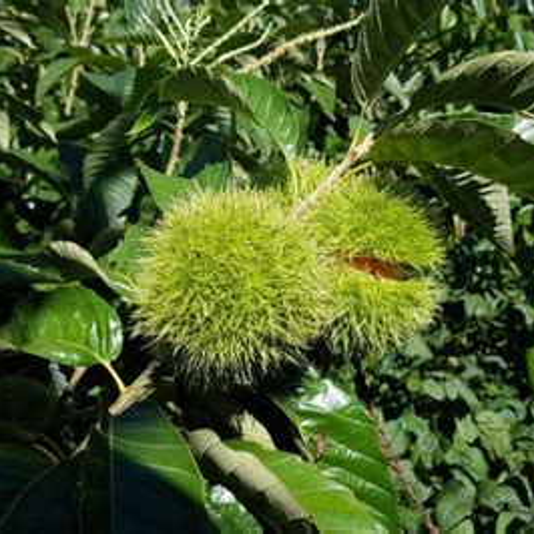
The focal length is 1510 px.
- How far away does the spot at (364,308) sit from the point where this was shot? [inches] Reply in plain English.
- Roughly 24.5 inches from the viewpoint.
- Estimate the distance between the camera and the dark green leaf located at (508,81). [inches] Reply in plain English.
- Looks like 23.3 inches.
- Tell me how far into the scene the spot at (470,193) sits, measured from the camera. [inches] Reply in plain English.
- About 25.5 inches from the camera.
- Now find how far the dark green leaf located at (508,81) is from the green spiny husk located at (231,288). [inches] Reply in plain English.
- 5.3 inches or so.
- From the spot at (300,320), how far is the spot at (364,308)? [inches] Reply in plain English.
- 1.4 inches or so.
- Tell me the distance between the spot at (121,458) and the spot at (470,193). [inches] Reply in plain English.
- I'd say 8.1 inches.
